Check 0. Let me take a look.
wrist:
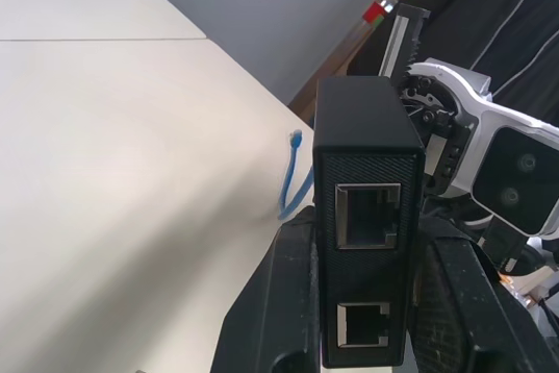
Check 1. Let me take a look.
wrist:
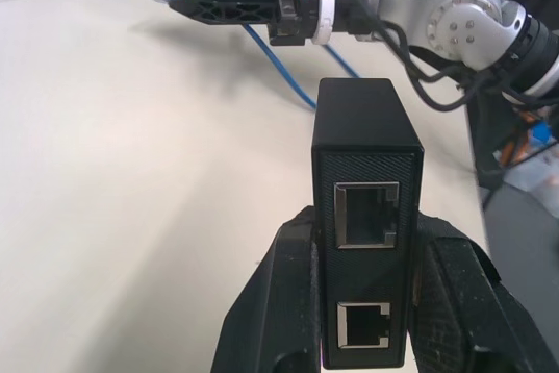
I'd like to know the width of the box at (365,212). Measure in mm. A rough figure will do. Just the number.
19
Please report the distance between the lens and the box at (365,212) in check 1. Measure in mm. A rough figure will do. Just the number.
77
